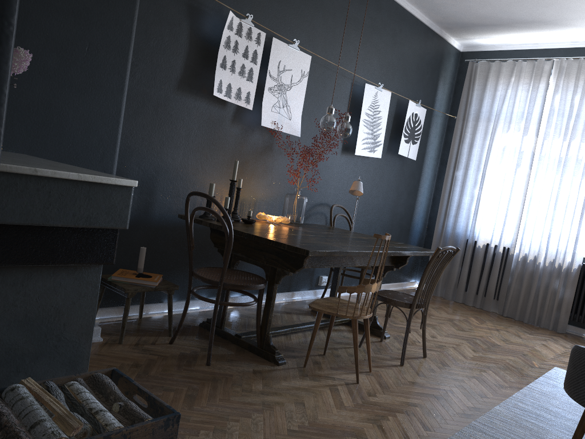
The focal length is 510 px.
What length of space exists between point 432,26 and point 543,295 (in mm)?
3106

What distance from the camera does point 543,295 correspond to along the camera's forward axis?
5.28 metres

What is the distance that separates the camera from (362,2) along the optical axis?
14.9ft

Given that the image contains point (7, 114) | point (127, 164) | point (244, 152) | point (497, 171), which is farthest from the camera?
point (497, 171)

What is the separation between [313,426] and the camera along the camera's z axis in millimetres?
2260

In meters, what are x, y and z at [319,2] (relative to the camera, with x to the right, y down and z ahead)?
(0.22, -1.84, 4.13)

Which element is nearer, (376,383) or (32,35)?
(32,35)

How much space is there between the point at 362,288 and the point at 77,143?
1681mm

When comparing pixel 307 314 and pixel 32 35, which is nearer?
pixel 32 35

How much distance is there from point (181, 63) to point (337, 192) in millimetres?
2054

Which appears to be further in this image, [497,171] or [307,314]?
[497,171]

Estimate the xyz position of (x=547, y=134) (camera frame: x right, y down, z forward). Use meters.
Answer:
(2.66, -0.97, 5.28)

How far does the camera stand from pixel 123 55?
2.66 m

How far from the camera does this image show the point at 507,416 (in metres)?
2.75

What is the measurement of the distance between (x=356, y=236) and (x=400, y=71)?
2225 mm

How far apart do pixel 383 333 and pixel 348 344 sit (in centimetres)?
34

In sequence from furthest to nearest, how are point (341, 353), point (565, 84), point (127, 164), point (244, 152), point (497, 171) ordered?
point (497, 171), point (565, 84), point (244, 152), point (341, 353), point (127, 164)

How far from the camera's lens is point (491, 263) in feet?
18.6

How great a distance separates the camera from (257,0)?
3650mm

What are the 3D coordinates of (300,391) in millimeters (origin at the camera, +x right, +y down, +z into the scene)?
(43, 846, 2620)

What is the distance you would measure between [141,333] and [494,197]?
422 centimetres

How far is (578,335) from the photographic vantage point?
17.0ft

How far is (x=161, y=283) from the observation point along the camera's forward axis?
3.08 metres
